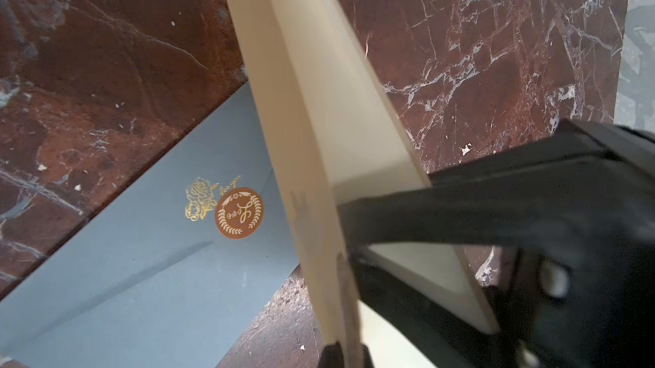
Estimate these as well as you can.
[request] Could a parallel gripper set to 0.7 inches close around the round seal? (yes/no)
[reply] no
